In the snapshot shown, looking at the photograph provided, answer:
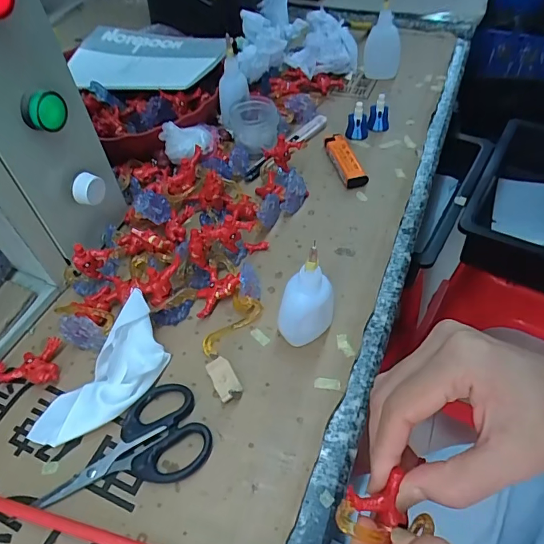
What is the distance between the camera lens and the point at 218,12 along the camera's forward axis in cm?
66.4

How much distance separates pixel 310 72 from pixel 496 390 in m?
0.495

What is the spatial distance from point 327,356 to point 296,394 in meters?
0.039

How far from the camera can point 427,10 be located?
0.657 metres

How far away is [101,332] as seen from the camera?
343mm

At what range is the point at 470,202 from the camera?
2.181 feet

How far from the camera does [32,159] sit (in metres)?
0.333

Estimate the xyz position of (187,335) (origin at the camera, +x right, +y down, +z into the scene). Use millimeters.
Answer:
(-68, 51, 357)

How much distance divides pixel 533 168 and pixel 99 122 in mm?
696

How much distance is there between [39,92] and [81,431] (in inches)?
9.23

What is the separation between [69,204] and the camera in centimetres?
37.3

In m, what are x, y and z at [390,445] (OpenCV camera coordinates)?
(0.056, 0.082, 0.210)

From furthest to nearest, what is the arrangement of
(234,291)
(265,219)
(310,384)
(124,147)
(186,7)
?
(186,7) → (124,147) → (265,219) → (234,291) → (310,384)

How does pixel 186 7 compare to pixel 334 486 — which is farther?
pixel 186 7

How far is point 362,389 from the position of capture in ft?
1.070

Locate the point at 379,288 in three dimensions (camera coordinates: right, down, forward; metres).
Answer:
(0.091, 0.014, 0.373)

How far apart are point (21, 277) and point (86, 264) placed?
0.069 metres

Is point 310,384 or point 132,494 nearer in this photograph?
point 132,494

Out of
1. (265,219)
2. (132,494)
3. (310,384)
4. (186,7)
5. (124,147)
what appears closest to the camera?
(132,494)

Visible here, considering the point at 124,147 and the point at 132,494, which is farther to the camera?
the point at 124,147

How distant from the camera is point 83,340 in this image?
0.345 m

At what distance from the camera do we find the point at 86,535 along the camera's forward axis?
0.264 meters

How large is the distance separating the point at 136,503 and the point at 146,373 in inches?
3.22
